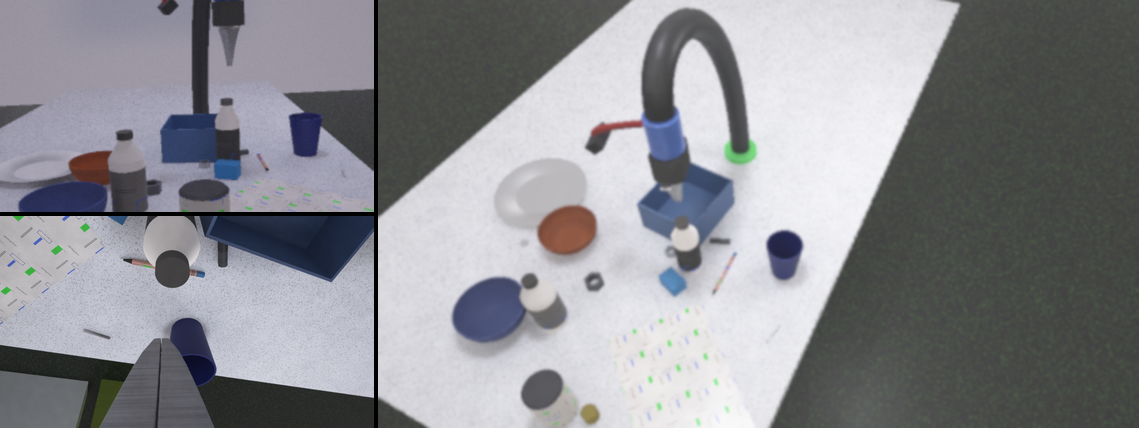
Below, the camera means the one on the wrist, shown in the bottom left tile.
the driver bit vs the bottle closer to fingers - The bottle
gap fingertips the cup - 0.24 m
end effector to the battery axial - 0.23 m
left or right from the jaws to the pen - Left
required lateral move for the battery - Right
